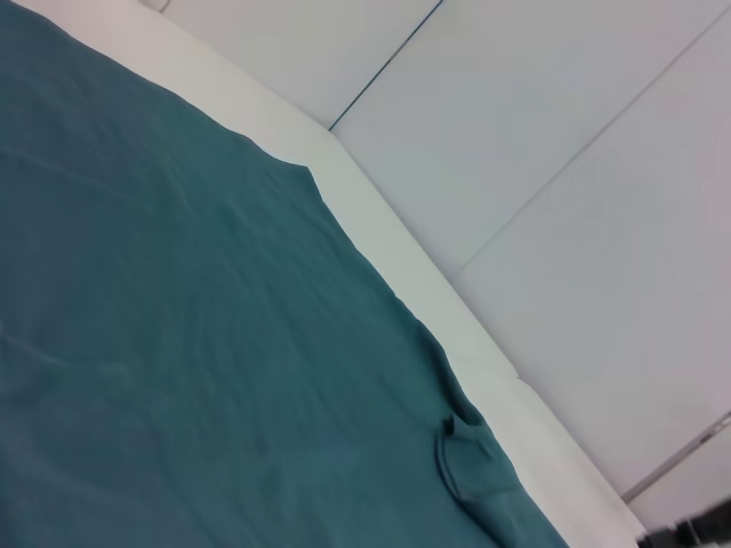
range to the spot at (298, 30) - 103.6 cm
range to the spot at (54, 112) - 47.4 cm
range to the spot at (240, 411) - 36.9 cm
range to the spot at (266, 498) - 33.1 cm
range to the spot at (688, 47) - 89.3 cm
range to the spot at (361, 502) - 38.8 cm
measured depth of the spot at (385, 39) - 112.4 cm
